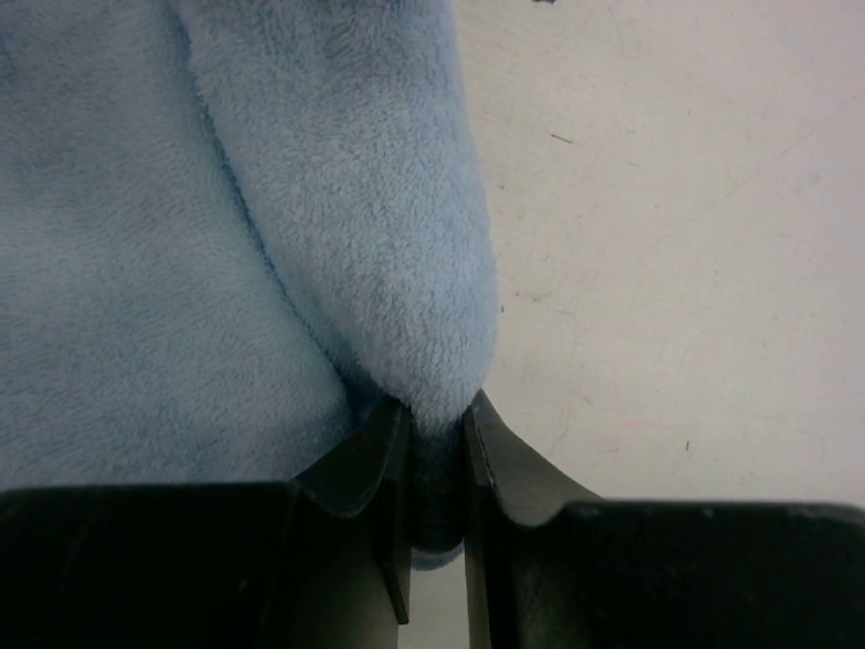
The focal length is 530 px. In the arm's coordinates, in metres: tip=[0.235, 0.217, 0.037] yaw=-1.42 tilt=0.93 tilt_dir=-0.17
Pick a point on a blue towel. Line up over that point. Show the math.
Blue towel: pixel (245, 230)
Spot straight below the gripper: (405, 385)
Error right in the image ≈ -0.050 m
Error up in the image ≈ 0.045 m
Image right, in the arm's axes = (cos(yaw), sin(yaw)) = (cos(-1.42), sin(-1.42)) = (0.150, -0.989)
Image up, in the arm's axes = (-sin(yaw), cos(yaw)) = (0.989, 0.150)
Move = error right * image right + error up * image up = -0.050 * (0.150, -0.989) + 0.045 * (0.989, 0.150) = (0.037, 0.056) m
Goal = tip + move = (0.235, 0.217) + (0.037, 0.056) = (0.272, 0.273) m
Length of the move = sqrt(0.037^2 + 0.056^2) = 0.067 m
Lined up before moving (within 0.02 m)? 0.067 >= 0.02, so no
